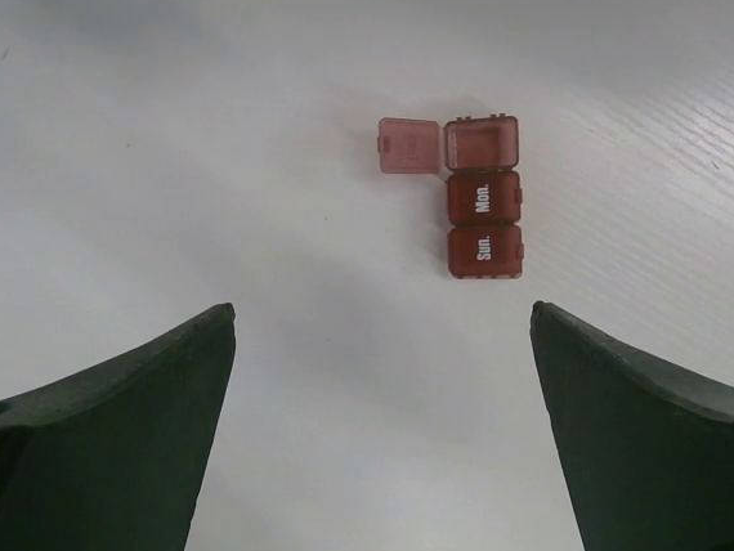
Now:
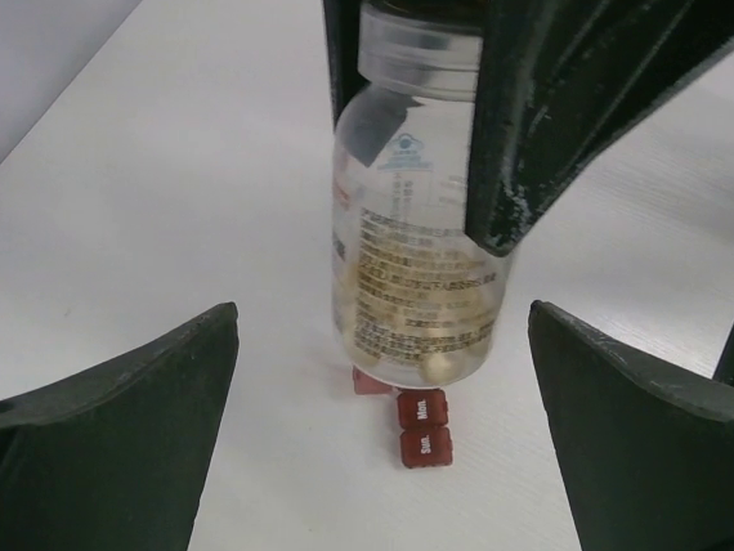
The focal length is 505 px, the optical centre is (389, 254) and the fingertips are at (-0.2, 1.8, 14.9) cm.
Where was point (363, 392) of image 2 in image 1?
[397, 169]
